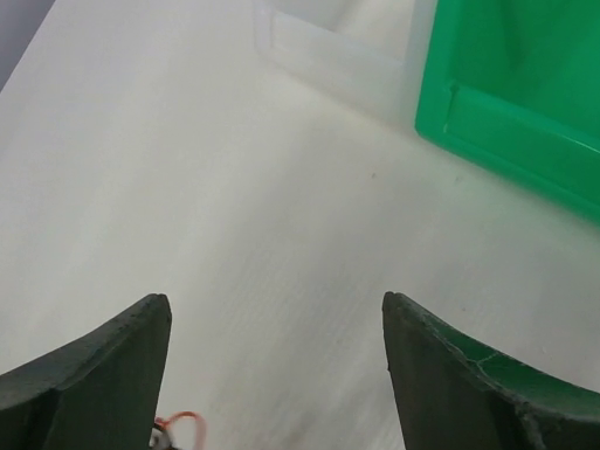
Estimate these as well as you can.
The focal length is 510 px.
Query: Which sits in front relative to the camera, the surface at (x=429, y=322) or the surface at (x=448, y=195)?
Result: The surface at (x=429, y=322).
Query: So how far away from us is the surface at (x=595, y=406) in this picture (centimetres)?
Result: 6.9 centimeters.
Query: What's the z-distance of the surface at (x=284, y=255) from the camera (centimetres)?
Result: 27.7 centimeters.
